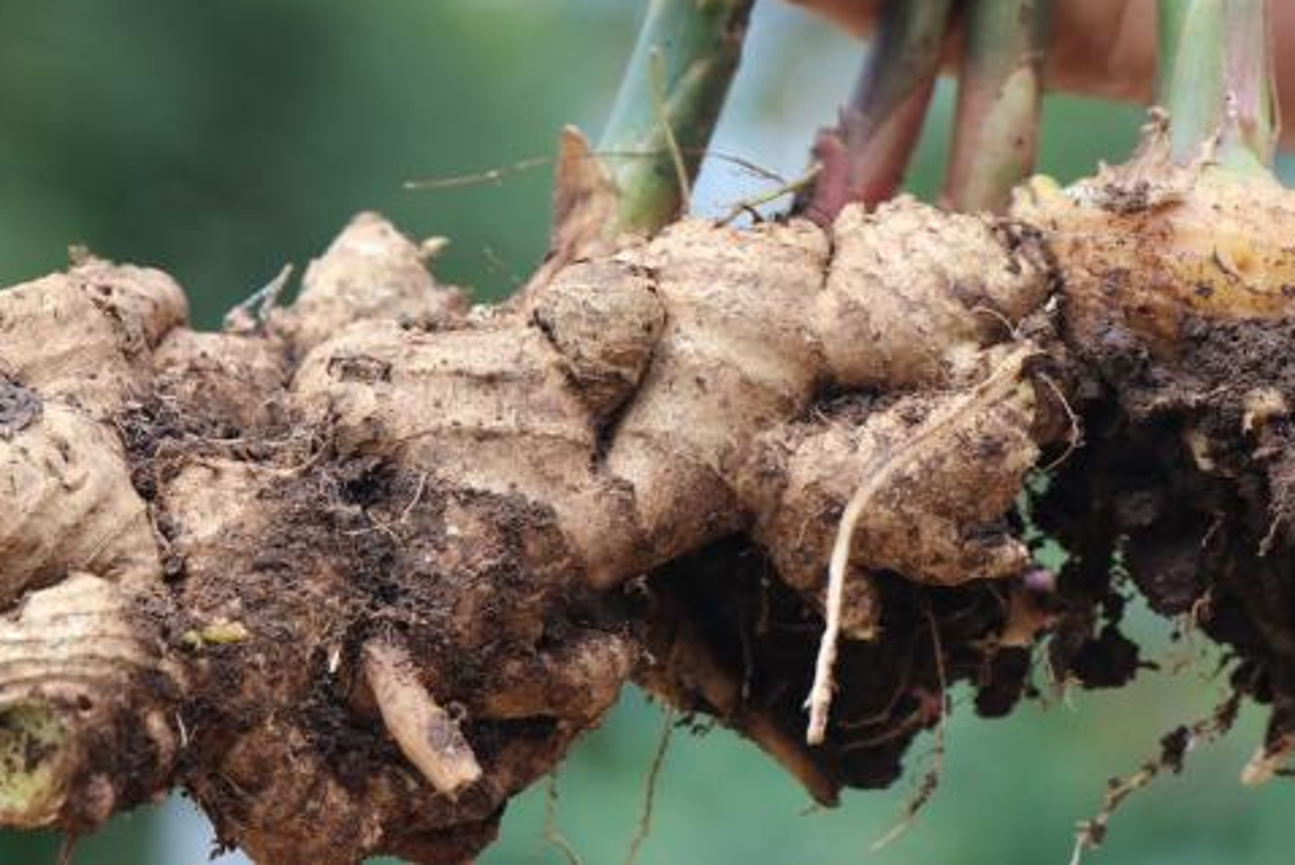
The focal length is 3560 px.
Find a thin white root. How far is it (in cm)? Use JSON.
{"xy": [849, 535], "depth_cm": 41.8}
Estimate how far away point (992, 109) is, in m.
0.488
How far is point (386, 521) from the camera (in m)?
0.429
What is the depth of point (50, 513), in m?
0.414
